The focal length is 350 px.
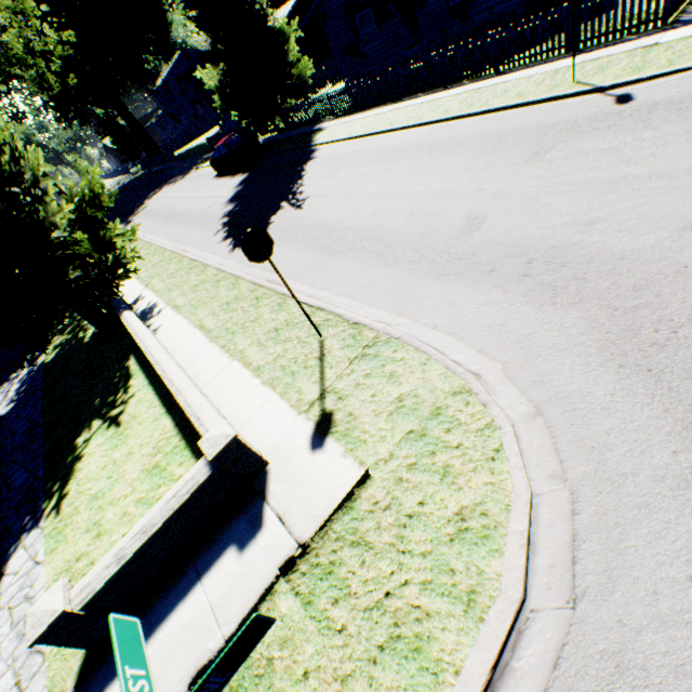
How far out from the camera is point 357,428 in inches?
190

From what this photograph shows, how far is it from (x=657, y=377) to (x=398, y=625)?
12.1 ft

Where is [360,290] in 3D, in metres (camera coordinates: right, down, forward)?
(0.31, -1.18, 7.30)

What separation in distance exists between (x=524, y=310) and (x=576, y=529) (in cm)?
296

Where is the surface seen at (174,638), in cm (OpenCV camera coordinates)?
(-196, 334, 395)

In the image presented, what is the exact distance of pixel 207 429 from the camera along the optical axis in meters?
5.02

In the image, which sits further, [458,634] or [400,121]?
[400,121]

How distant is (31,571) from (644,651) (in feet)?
27.1

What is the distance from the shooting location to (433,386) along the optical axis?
477cm

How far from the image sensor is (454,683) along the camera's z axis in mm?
2779

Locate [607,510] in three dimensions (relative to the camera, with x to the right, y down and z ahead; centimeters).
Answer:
(239, 151, 317)

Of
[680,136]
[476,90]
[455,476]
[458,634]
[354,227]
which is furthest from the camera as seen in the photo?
[476,90]

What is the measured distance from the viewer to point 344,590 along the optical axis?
355 cm

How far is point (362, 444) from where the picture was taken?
4621mm

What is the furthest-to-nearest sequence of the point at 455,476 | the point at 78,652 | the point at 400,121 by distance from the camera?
1. the point at 400,121
2. the point at 78,652
3. the point at 455,476

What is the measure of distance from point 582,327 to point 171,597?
625 cm

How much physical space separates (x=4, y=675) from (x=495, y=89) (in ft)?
58.7

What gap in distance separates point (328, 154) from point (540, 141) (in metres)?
9.98

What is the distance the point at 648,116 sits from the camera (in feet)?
23.4

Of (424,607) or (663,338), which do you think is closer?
(424,607)

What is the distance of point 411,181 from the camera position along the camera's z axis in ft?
32.5

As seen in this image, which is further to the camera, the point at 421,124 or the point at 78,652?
the point at 421,124

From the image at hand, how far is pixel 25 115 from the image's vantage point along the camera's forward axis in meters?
19.7
